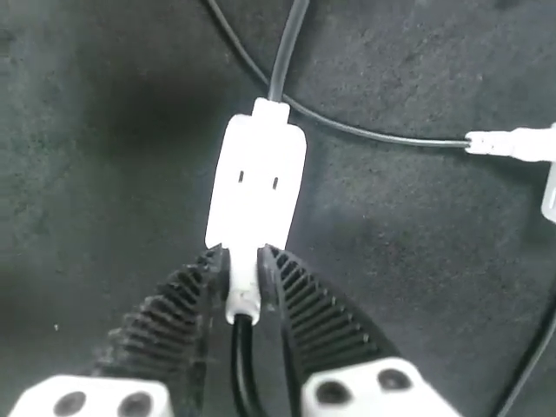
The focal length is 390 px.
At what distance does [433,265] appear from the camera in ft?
0.545

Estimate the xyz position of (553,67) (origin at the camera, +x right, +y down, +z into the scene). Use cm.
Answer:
(9.7, -4.7, 13.6)

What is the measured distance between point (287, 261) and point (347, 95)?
63 millimetres

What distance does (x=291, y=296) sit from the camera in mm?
108

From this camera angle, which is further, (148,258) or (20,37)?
(148,258)

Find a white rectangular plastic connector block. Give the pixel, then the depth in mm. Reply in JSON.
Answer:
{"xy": [258, 173], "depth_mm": 134}

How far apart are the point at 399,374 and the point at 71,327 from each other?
15.5cm

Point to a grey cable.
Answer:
(289,44)

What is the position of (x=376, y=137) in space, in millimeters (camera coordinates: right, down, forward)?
(38, -24, 144)

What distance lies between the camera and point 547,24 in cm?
13.1

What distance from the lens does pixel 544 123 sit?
0.471 ft

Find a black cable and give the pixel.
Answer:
(244, 368)

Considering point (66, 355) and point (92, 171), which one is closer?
point (92, 171)

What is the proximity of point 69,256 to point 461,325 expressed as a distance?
0.173 m

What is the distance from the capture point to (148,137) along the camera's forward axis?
146 millimetres

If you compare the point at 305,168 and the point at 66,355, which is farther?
the point at 66,355

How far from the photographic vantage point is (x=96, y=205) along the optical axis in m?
0.157

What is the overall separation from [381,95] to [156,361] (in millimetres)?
111

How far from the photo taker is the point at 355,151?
0.148m

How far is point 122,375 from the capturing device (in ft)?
0.260
